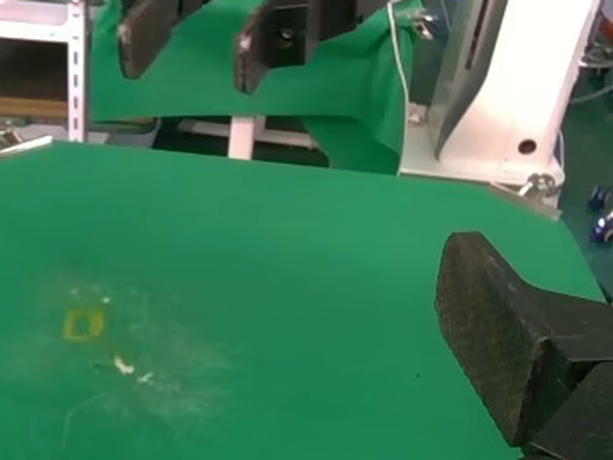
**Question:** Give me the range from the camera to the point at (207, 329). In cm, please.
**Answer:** Around 59.7 centimeters.

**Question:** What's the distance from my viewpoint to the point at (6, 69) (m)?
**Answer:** 1.689 meters, roughly.

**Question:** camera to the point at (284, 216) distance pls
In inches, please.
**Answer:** Depth: 29.4 inches.

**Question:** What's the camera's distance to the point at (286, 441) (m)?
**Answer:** Maybe 0.524 meters.

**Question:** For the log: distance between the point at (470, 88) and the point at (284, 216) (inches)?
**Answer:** Around 57.4 inches, point to point.

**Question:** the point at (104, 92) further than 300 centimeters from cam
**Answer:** no

